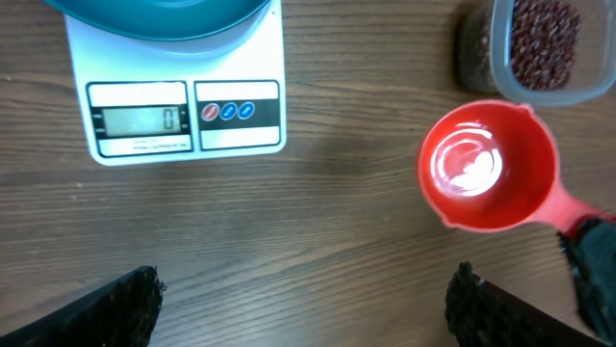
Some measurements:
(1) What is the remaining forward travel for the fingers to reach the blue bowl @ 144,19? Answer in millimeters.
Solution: 156
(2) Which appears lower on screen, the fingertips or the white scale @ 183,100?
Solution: The fingertips.
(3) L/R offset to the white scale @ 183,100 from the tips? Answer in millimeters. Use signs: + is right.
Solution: -97
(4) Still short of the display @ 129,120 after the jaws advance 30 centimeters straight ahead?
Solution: No.
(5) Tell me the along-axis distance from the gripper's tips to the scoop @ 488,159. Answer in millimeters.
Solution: 84
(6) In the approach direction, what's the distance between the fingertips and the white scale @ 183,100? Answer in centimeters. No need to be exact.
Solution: 17
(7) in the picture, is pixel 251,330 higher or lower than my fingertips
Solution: Lower.
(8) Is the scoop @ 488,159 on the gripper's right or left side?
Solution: right
